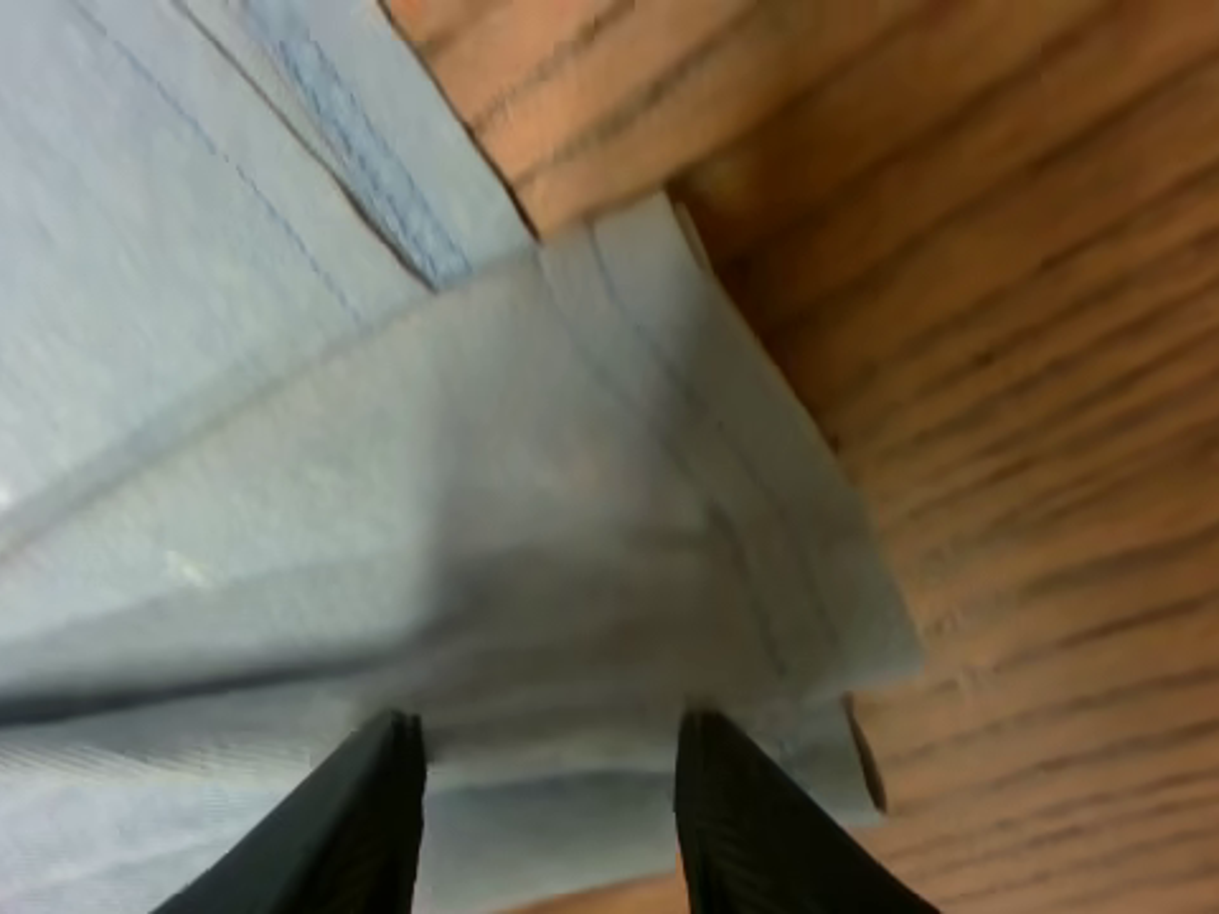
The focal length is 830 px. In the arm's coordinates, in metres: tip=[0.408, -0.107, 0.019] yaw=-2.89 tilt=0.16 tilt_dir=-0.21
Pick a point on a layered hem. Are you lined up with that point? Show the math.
Layered hem: pixel (605, 509)
Spot straight below the gripper: (571, 634)
Offset right in the picture ≈ 0.004 m
Offset up in the picture ≈ 0.021 m
Picture right, in the arm's axes = (cos(yaw), sin(yaw)) = (cos(-2.89), sin(-2.89)) = (-0.969, -0.249)
Picture up, in the arm's axes = (-sin(yaw), cos(yaw)) = (0.249, -0.969)
Move = offset right × picture right + offset up × picture up = 0.004 × (-0.969, -0.249) + 0.021 × (0.249, -0.969) = (0.001, -0.021) m
Target = tip + move = (0.408, -0.107) + (0.001, -0.021) = (0.409, -0.128) m
Length of the move = √(0.001² + (-0.021)²) = 0.021 m
Lined up (within 0.02 m)? 0.021 ≥ 0.02, so no
